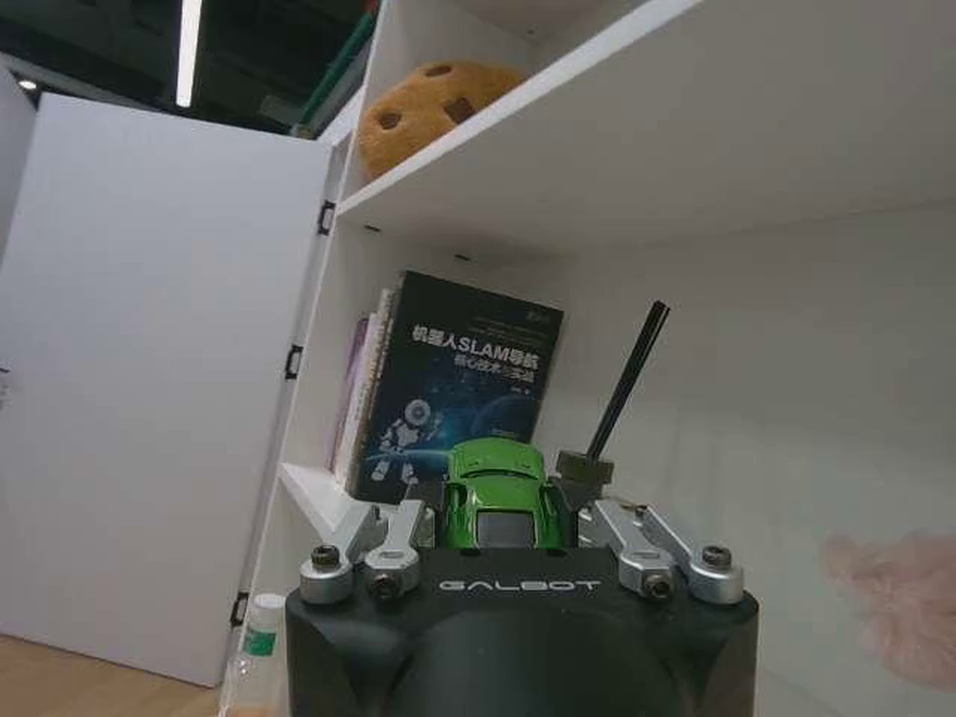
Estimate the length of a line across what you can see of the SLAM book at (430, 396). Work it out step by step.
Actual span: about 20.1 cm
Edges: (368, 380), (536, 424)
Apparent span = sqrt((536 - 368)^2 + (424 - 380)^2) = 174 px
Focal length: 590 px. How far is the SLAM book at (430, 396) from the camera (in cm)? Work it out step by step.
Depth = focal length * actual span / apparent span = 590 * 20.1 / 174 = 68.2 cm
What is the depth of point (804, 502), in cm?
40.0
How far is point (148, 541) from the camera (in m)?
2.047
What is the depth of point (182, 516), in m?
2.063
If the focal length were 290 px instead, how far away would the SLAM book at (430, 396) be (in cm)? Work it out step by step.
Depth = focal length * actual span / apparent span = 290 * 20.1 / 174 = 33.5 cm
